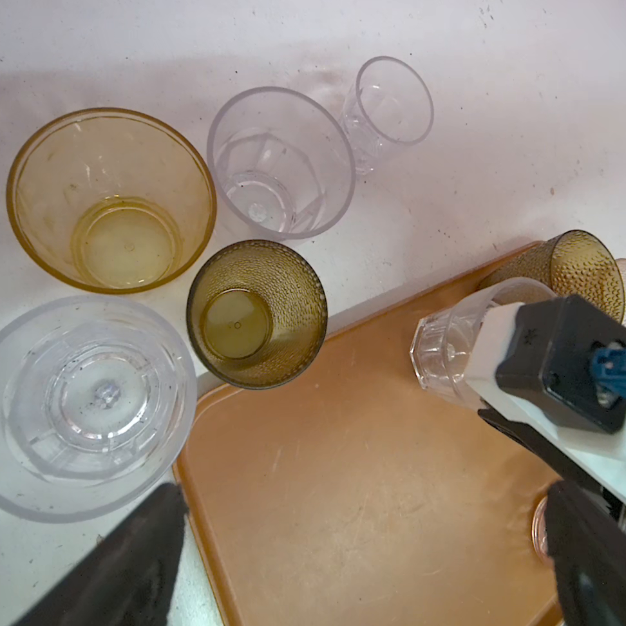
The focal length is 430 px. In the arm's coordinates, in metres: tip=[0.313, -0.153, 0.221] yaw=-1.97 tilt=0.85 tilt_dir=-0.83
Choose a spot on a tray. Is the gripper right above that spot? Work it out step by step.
Tray: at (363, 500)
Spot straight below the gripper: (219, 439)
Gap right in the picture ~ 0.102 m
Gap up in the picture ~ -0.042 m
Picture right, in the arm's axes = (cos(yaw), sin(yaw)) = (cos(-1.97), sin(-1.97)) = (-0.389, -0.921)
Picture up, in the arm's axes = (-sin(yaw), cos(yaw)) = (0.921, -0.389)
Move = gap right * picture right + gap up * picture up = 0.102 * (-0.389, -0.921) + (-0.042) * (0.921, -0.389) = (-0.078, -0.078) m
Target = tip + move = (0.313, -0.153) + (-0.078, -0.078) = (0.235, -0.231) m
Distance to move = sqrt((-0.078)**2 + (-0.078)**2) = 0.110 m
Lined up (within 0.02 m)? 0.110 >= 0.02, so no
